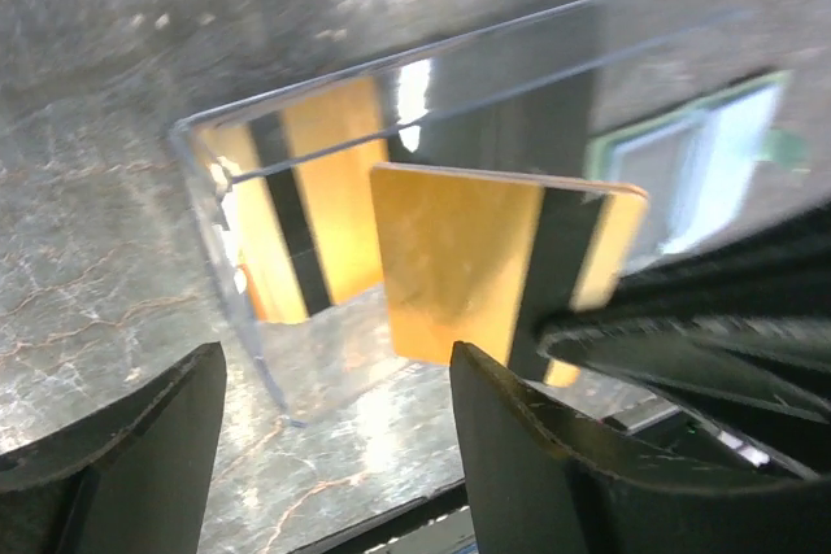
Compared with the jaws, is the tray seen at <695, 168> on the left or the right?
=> right
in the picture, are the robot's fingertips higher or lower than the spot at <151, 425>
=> higher
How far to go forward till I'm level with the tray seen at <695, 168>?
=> about 18.7 centimeters
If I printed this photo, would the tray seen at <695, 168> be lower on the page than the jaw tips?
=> no
